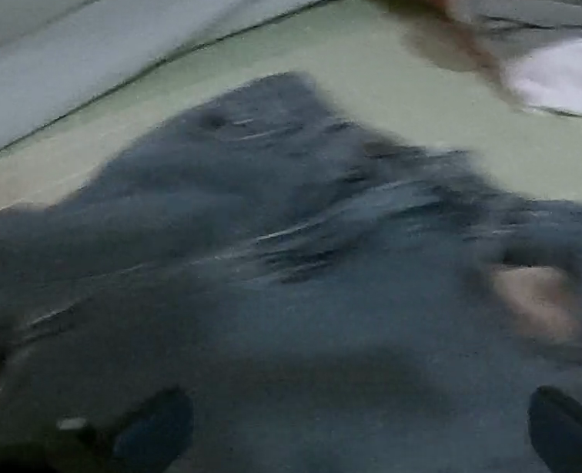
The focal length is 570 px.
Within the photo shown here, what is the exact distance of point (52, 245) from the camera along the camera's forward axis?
31.3cm

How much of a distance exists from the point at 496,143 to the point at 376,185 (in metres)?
0.127

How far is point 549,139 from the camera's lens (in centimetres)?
36.7

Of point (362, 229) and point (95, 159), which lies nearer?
point (362, 229)

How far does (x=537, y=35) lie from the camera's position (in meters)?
0.377

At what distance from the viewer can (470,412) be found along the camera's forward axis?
0.207 meters

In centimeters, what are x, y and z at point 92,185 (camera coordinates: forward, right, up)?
(33.2, -12.0, 3.1)

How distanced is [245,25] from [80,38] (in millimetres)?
171

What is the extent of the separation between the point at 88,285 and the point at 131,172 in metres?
0.073

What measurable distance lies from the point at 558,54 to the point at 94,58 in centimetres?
39.5

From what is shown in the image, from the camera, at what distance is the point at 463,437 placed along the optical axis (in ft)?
0.658

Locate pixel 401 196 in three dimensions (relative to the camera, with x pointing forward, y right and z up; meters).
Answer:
(0.288, 0.056, 0.021)

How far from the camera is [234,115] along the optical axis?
1.107 ft

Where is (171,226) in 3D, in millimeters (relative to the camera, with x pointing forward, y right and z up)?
(316, -67, 6)

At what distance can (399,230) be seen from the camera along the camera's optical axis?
0.274 meters

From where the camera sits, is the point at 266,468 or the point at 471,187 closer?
the point at 266,468

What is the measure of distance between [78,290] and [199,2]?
1.082ft

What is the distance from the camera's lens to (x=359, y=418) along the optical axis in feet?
0.702

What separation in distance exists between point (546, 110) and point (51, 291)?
35.5 centimetres

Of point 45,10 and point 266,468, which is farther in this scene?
point 45,10

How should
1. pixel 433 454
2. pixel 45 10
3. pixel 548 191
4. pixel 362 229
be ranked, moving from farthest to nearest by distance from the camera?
pixel 45 10
pixel 548 191
pixel 362 229
pixel 433 454

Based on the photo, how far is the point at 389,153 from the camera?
309 mm

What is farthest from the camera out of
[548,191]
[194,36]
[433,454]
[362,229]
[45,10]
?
[194,36]
